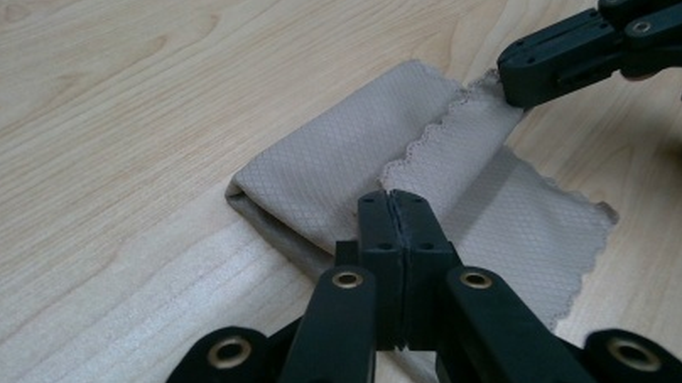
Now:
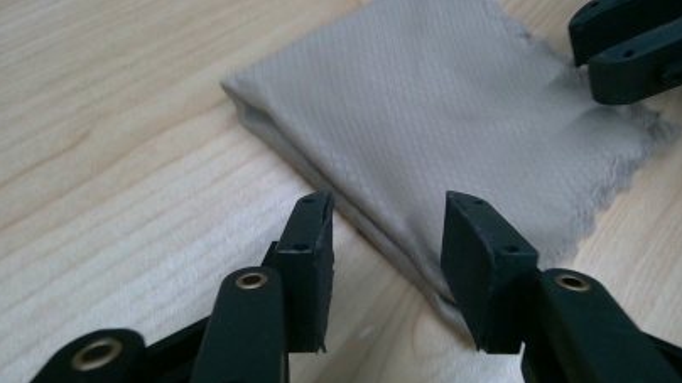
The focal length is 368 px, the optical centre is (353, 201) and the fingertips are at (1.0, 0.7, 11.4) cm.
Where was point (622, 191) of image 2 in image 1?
[586, 272]
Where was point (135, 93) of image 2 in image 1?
[158, 209]
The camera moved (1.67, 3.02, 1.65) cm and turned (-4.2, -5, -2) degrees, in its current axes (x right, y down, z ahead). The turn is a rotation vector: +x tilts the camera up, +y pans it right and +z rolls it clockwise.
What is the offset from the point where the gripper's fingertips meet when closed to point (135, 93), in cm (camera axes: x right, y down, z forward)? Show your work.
Same point in image 1: (158, 209)
Lens distortion: small
Without the rotation = (158, 209) rotated by (4.2, 5, 2) degrees = (197, 176)
Shift in y = 176 - 93 = 83 px
Pixels from centre = 176 - 201 = -25 px
Depth = (focal length × move down - pixels from centre × move ahead) / shift = (368 × 3.02 - (-25) × 1.65) / 83 = (1111.36 - (-41.25)) / 83 = 1152.61 / 83 = 13.9 cm
Right of the camera = (x - centre x) × depth / focal length = (135 - 353) × 13.9 / 368 = -8.2 cm
Down from the camera = (y - centre y) × depth / focal length = (93 - 201) × 13.9 / 368 = -4.1 cm
From the fingertips = (right, down, depth) - fingertips = (-8.2, -4.1, 13.9) - (1.0, 0.7, 11.4) = (-9.2, -4.8, 2.5) cm
Between the fingers? no
